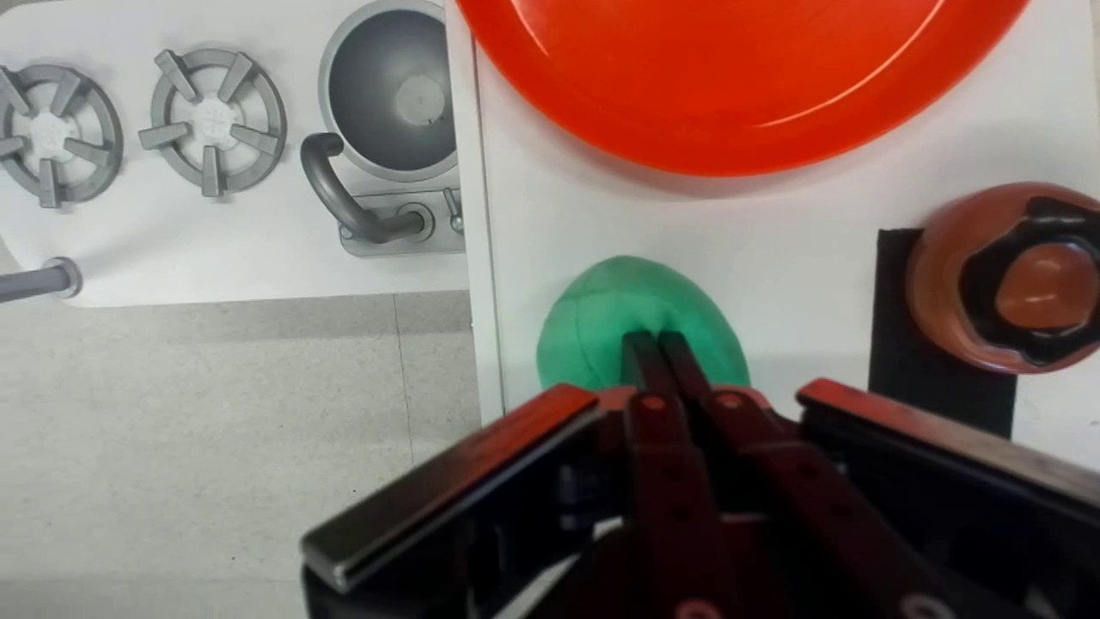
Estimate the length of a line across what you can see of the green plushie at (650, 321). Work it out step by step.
Actual size ~ 5.1 cm
Endpoints: (544, 325), (725, 319)
Size in the image = sqrt((725 - 544)**2 + (325 - 319)**2) = 181 px
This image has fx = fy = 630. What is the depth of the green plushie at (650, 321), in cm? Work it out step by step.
Depth = focal length * actual size / size in the image = 630 * 5.1 / 181 = 17.8 cm
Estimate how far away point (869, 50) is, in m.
0.195
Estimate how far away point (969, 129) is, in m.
0.202
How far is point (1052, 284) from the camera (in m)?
0.184
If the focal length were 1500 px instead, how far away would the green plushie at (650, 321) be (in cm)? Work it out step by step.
Depth = focal length * actual size / size in the image = 1500 * 5.1 / 181 = 42.3 cm
